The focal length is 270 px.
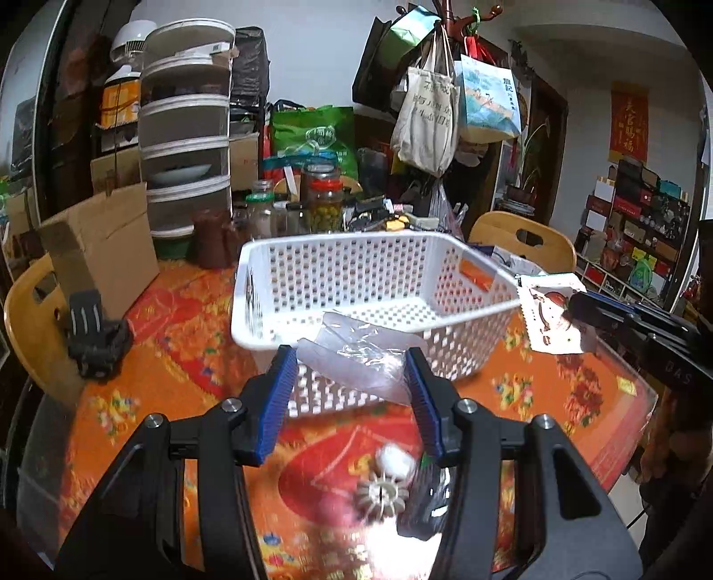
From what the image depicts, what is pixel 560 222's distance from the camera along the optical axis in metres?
2.449

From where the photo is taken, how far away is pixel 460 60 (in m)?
0.715

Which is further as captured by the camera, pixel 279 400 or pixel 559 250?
pixel 559 250

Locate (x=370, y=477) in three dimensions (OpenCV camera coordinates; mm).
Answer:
(19, 178, 205)

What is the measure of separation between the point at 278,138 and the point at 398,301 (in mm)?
975

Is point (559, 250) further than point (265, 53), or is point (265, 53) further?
point (265, 53)

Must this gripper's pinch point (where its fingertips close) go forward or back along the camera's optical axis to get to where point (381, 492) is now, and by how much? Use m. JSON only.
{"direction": "forward", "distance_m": 0.033}

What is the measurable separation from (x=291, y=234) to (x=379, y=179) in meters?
0.788

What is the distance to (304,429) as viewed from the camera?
24.7 centimetres

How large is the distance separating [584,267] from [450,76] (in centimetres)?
250.7

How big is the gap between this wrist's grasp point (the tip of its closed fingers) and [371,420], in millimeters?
174

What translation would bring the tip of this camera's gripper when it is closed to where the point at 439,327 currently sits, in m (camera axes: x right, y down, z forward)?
(0.074, 0.002, 0.084)

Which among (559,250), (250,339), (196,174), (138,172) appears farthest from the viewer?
(138,172)

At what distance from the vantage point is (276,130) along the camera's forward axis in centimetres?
104.9

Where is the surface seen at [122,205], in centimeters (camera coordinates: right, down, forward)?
(-38.9, -13.2, 33.6)

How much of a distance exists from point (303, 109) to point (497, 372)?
116.4 centimetres

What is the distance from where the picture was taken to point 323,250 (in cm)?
37.8

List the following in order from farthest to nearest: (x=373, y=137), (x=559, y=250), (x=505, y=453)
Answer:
1. (x=373, y=137)
2. (x=559, y=250)
3. (x=505, y=453)

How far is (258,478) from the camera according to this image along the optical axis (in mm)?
191

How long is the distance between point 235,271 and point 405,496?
1.619 ft

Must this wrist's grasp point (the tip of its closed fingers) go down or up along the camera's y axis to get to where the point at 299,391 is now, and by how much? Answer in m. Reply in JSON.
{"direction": "down", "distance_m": 0.059}

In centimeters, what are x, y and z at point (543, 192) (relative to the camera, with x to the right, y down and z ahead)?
(222.5, -101.9, 245.0)

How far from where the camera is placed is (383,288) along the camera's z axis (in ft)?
1.418

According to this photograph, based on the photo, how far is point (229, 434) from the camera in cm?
6.4

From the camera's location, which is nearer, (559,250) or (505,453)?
(505,453)

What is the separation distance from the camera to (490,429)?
0.063 m

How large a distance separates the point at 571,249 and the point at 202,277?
0.958m
